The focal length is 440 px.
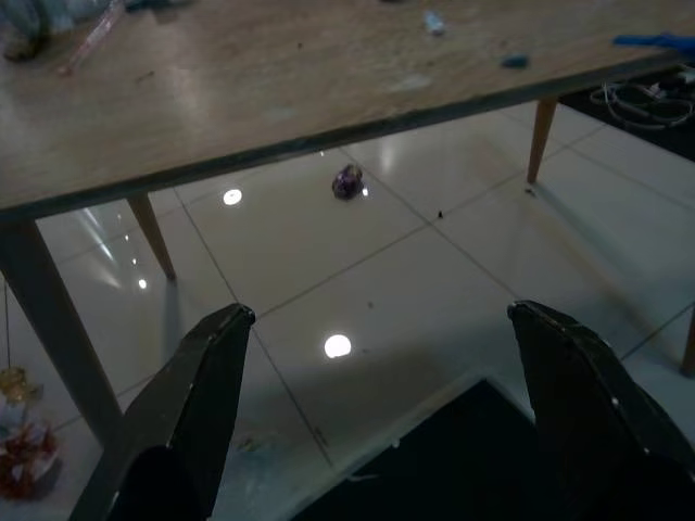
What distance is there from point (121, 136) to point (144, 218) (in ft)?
2.51

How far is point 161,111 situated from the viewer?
0.37 m

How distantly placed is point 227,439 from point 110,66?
1.662ft

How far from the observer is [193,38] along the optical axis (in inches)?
19.68

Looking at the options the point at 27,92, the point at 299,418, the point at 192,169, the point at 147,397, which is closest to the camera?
the point at 147,397

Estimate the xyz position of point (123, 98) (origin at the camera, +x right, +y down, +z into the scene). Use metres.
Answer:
(-0.212, -0.147, 0.402)

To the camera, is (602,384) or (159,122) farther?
(159,122)

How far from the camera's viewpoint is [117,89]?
41.8cm

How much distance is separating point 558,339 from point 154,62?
49.9 centimetres

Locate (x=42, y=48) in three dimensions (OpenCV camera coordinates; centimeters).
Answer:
(-37.7, -25.3, 53.0)

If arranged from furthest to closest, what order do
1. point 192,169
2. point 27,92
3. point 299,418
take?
point 299,418
point 27,92
point 192,169

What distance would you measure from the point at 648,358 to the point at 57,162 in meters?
1.11

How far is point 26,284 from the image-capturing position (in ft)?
1.35

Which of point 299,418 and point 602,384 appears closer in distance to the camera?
point 602,384

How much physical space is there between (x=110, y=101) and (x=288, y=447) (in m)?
0.75

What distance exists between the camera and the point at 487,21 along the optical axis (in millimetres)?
422

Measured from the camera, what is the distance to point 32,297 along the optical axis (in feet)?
1.40

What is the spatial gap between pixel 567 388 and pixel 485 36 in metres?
0.39

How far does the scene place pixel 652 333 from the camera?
3.285 feet

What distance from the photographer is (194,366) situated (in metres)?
0.08

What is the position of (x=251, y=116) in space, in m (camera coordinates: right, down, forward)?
(-0.081, -0.111, 0.345)

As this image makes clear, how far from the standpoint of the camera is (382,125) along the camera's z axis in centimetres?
31.7

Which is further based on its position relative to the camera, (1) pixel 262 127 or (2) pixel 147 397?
(1) pixel 262 127
